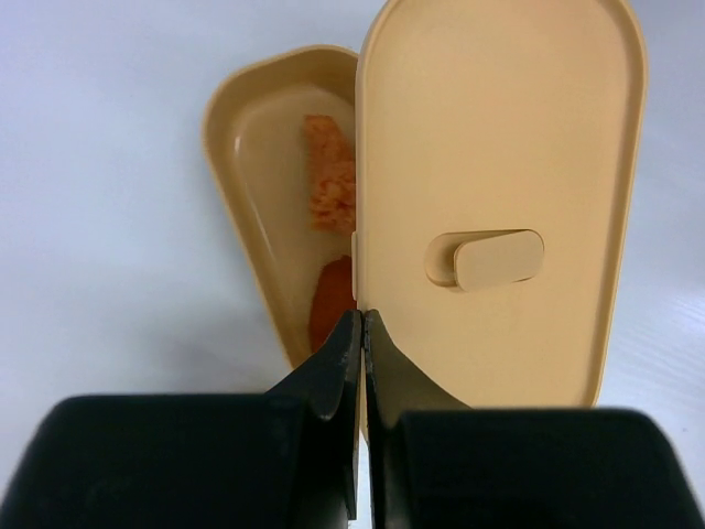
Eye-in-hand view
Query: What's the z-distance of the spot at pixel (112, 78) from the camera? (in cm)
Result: 25.2
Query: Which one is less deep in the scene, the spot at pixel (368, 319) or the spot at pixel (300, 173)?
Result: spot at pixel (368, 319)
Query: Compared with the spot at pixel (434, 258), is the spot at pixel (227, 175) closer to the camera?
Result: No.
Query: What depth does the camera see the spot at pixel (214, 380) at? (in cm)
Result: 26.5
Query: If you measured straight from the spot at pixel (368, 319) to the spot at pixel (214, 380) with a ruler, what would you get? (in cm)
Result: 16.9
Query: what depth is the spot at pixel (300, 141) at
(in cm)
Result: 25.7
